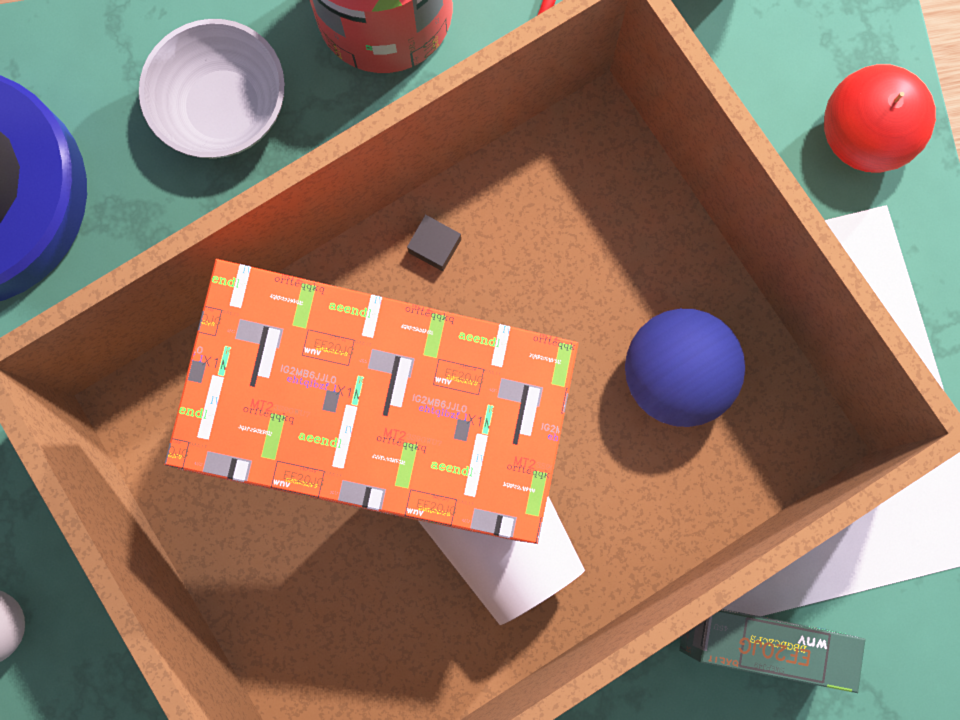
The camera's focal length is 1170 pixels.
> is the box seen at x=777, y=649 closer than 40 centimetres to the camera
nope
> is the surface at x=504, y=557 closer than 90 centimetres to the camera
yep
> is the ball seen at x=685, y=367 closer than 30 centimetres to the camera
nope
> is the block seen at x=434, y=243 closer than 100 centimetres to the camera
yep
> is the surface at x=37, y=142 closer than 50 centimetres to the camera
nope
